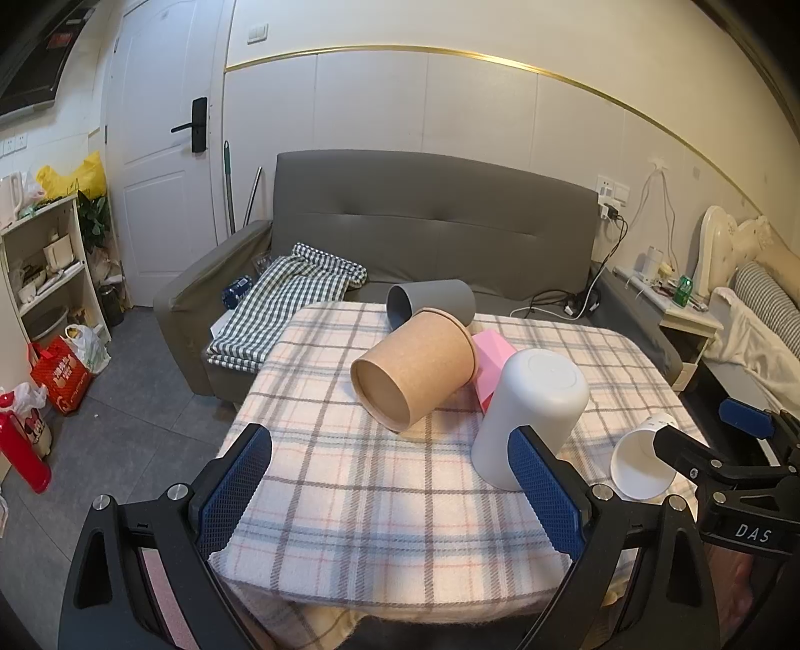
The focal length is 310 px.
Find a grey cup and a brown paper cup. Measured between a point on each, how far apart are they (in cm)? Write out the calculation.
Grey cup: pixel (451, 296), depth ≈ 37.4 cm
Brown paper cup: pixel (426, 359), depth ≈ 24.4 cm
Difference in the image plane ≈ 8.5 cm
Depth difference = 37.4 - 24.4 = 13.0 cm
Distance = √(difference in the image plane² + depth difference²) = √(8.5² + 13.0²) = 15.5 cm
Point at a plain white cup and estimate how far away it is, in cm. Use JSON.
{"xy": [634, 479], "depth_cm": 21.0}
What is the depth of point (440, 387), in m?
0.251
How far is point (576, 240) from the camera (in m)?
0.894
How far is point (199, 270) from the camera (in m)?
0.718
